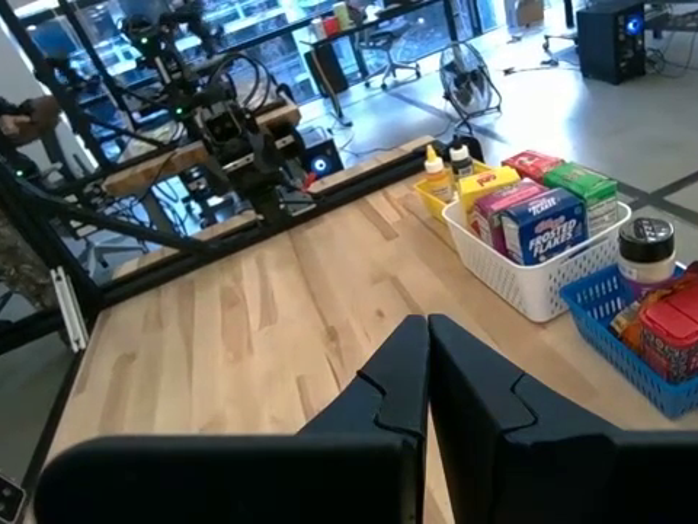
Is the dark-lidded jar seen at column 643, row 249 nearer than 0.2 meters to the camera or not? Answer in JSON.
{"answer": false}
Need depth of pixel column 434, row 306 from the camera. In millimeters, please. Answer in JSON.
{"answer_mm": 593}
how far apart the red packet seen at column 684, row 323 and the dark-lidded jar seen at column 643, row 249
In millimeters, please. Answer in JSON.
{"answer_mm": 75}
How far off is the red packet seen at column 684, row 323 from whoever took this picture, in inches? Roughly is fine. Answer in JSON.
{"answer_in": 13}
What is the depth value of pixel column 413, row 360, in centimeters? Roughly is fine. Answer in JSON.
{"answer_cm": 8}
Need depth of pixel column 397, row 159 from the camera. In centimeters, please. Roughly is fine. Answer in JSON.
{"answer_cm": 100}
